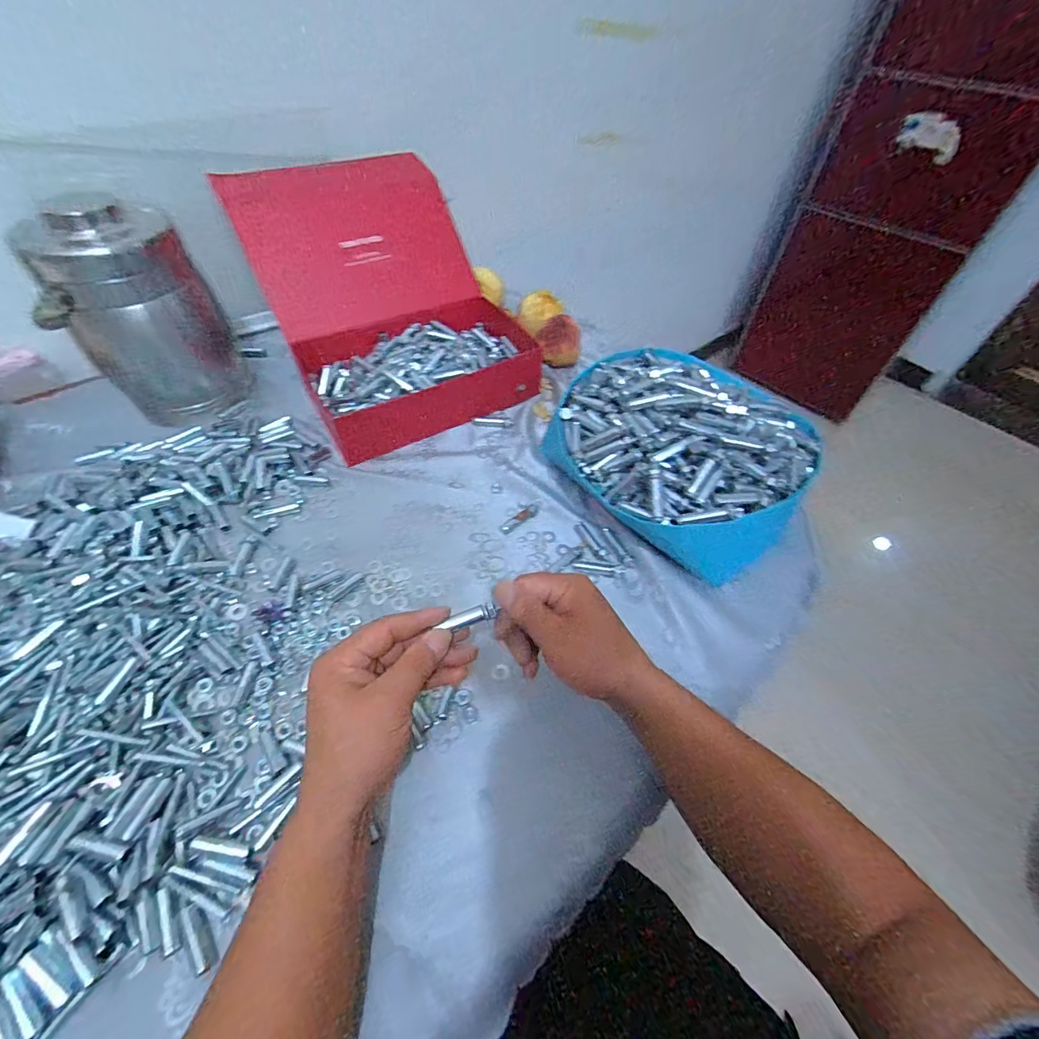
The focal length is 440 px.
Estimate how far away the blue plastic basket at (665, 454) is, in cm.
51.5
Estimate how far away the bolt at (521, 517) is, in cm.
52.1
